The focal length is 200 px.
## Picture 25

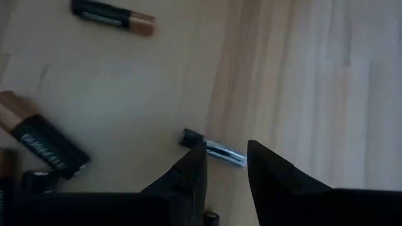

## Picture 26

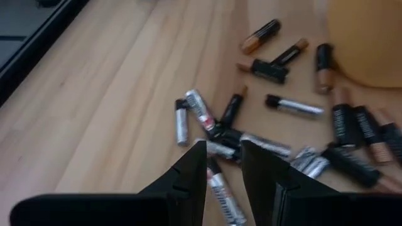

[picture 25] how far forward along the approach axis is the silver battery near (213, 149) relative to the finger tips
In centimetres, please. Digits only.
1.2
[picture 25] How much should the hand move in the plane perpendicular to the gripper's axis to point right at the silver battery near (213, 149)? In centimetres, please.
0.4 to the left; 0.7 down
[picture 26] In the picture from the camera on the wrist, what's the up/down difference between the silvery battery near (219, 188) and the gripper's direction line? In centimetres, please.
3.8 down
